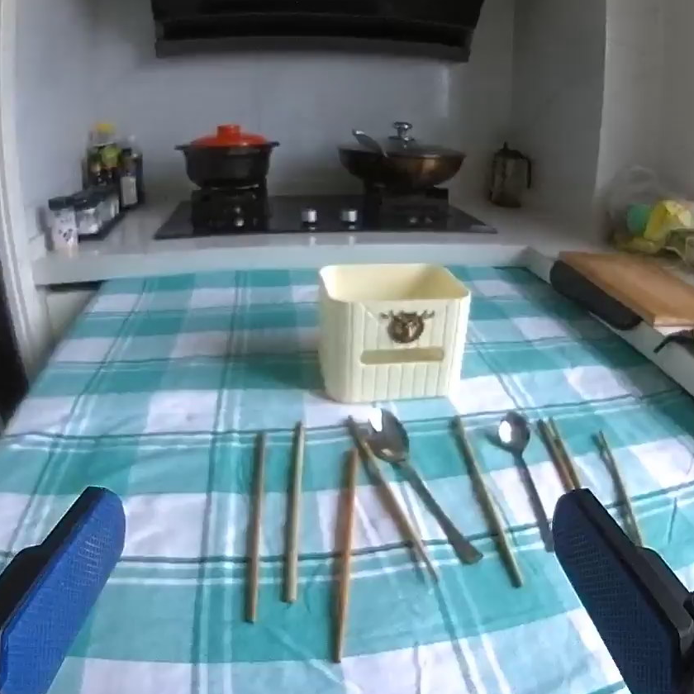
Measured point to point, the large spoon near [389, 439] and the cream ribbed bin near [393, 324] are 12.5 cm apart.
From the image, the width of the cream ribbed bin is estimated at 16.4 cm.
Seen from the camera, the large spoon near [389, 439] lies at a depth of 50.1 cm.
